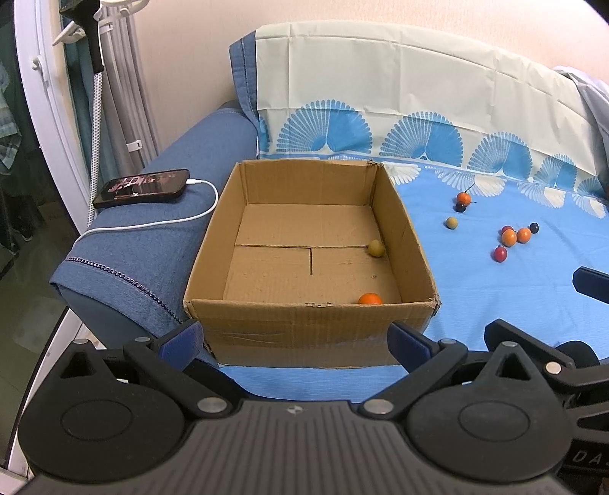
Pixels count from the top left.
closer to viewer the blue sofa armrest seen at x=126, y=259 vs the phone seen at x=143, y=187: blue sofa armrest
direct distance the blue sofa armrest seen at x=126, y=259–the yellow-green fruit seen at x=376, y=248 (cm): 37.9
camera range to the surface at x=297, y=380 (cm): 35.5
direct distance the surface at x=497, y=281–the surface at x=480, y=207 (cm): 26.1
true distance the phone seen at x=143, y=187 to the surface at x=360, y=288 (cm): 37.5
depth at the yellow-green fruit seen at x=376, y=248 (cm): 46.4
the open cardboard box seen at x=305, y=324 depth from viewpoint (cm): 29.8
